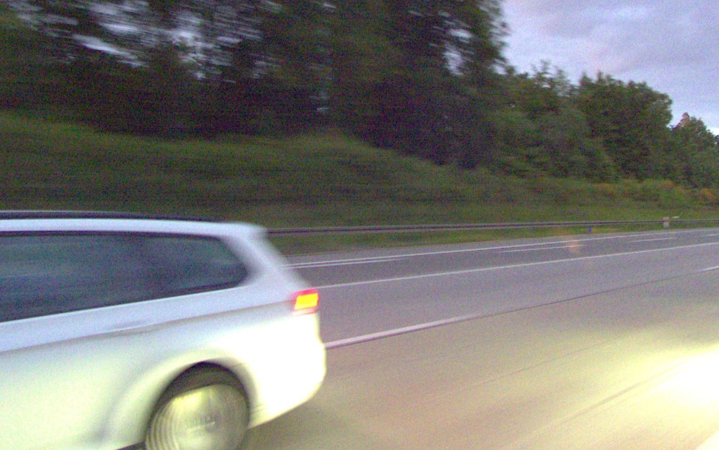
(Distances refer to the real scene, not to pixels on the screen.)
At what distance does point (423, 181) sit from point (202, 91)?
16.3 meters

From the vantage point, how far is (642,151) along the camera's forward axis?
79901 mm

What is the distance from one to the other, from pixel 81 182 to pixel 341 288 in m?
12.9

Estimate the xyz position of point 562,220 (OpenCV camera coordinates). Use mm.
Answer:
(16000, -344, 44498)

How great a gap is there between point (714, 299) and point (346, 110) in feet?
123

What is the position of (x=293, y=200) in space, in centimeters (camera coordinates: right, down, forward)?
(-308, -108, 2591)

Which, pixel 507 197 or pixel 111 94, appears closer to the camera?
pixel 111 94

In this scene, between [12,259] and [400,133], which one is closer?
[12,259]

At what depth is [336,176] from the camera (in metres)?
29.4

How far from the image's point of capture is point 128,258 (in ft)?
9.57

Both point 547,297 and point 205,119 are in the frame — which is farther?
point 205,119

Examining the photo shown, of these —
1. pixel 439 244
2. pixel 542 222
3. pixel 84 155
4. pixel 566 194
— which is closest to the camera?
pixel 84 155

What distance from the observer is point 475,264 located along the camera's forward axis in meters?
15.5

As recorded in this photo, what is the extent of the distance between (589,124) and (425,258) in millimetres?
54229

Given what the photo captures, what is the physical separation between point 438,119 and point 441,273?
30.2 meters

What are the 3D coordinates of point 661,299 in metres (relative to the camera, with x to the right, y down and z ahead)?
(5.06, 1.20, 9.58)

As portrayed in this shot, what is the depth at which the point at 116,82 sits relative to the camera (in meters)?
31.9

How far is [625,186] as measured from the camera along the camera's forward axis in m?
61.3

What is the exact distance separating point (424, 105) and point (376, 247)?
2409 cm

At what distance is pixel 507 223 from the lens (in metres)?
32.3

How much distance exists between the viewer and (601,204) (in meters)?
54.1

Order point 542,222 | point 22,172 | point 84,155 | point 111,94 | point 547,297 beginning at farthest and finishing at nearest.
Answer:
point 542,222 → point 111,94 → point 84,155 → point 22,172 → point 547,297

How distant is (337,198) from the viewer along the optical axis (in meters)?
28.2
